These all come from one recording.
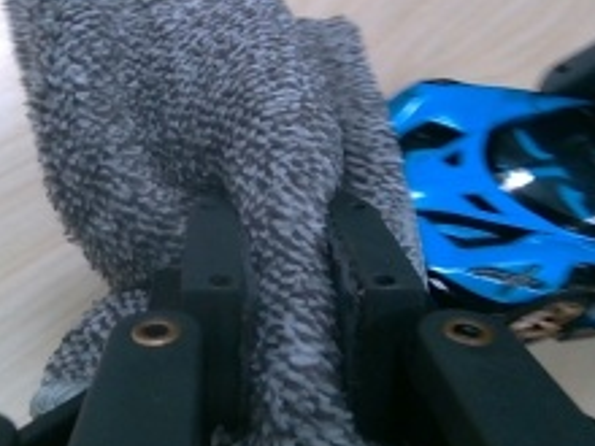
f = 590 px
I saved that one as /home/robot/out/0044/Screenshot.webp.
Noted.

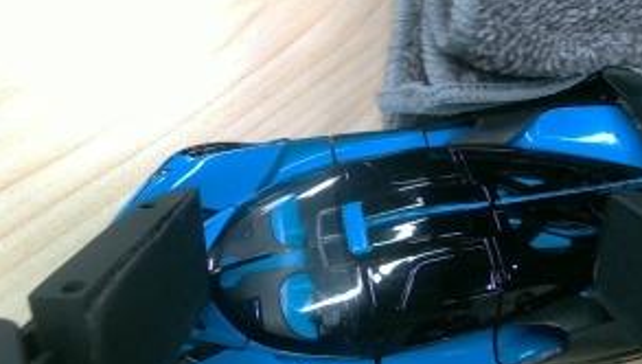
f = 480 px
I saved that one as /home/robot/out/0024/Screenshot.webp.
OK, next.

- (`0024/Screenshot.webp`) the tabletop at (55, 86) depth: 16.3 centimeters
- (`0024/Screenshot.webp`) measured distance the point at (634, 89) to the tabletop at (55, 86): 17.4 centimeters
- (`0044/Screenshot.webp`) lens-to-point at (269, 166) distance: 9.5 centimeters
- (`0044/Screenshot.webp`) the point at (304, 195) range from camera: 9.3 centimeters
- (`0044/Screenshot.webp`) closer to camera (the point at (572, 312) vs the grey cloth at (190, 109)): the grey cloth at (190, 109)
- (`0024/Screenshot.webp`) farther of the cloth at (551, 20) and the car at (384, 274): the cloth
